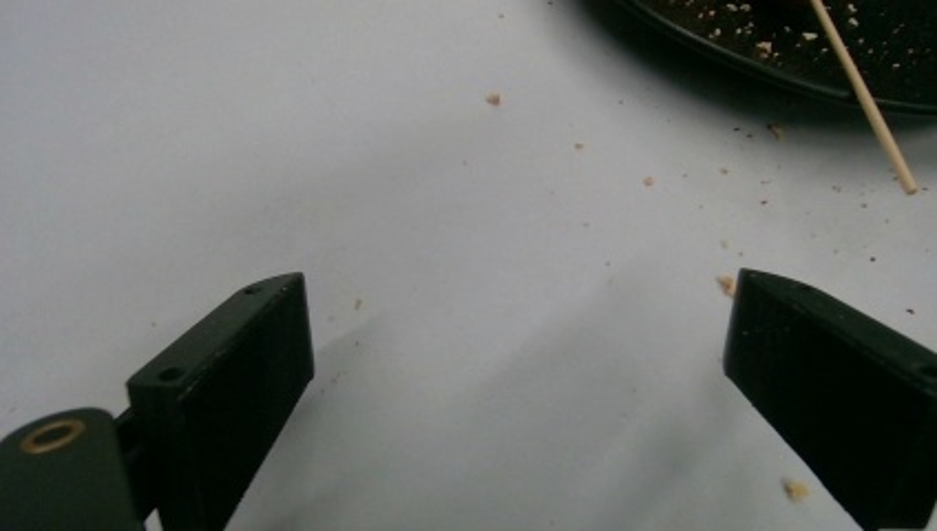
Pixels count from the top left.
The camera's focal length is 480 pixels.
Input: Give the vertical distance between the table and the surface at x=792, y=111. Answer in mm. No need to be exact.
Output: 0 mm
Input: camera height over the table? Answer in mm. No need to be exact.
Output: 109 mm
